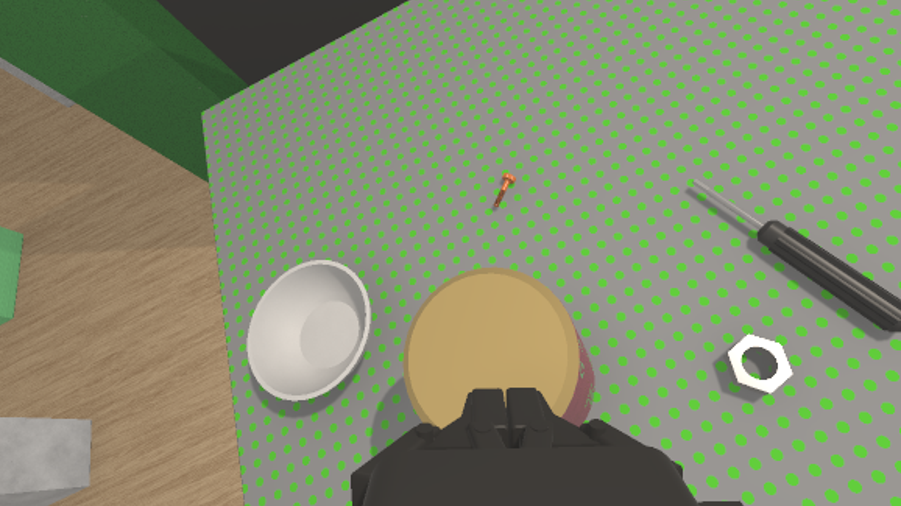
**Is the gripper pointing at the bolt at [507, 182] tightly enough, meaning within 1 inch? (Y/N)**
N.

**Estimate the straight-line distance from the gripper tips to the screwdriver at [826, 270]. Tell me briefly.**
The straight-line distance between the gripper tips and the screwdriver at [826, 270] is 8.2 inches.

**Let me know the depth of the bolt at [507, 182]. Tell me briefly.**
The bolt at [507, 182] lies at roughly 13.5 inches from the camera.

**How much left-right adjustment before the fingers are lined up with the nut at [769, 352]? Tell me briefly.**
The lateral offset of the nut at [769, 352] from the gripper fingertips is 5.7 inches right.

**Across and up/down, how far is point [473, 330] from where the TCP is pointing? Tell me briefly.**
Before approaching point [473, 330], the arm must first move 0.4 inches left and 0.4 inches up.

